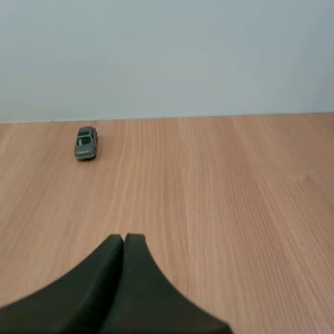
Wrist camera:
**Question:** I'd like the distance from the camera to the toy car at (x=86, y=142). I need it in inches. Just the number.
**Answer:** 15.8

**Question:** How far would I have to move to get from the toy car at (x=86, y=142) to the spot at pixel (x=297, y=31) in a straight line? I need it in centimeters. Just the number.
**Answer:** 32.0

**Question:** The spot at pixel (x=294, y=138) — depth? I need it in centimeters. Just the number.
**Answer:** 42.2

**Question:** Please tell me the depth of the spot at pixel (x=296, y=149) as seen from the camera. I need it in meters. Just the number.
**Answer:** 0.400

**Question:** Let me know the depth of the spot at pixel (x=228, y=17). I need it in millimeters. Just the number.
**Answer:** 401

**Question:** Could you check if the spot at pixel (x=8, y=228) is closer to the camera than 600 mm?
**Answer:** yes

